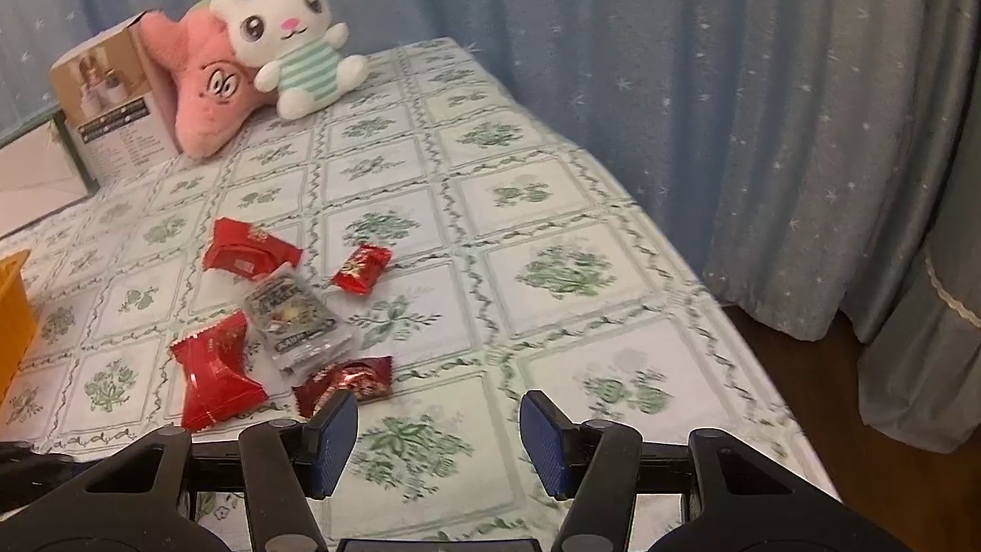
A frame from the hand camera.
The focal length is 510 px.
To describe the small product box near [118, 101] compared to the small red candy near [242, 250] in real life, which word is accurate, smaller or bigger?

Bigger.

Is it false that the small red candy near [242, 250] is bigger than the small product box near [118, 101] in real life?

Yes.

